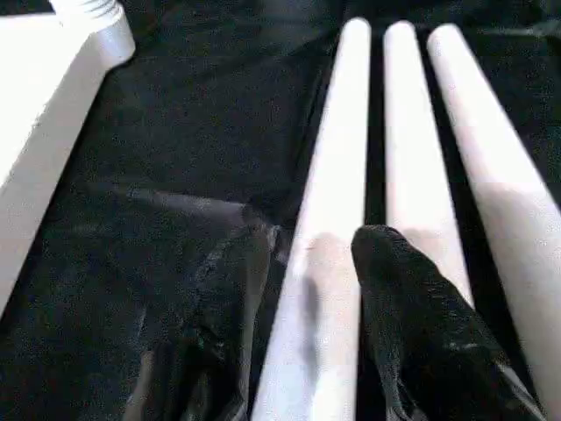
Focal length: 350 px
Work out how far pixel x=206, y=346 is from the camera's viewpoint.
Depth: 7.0 cm.
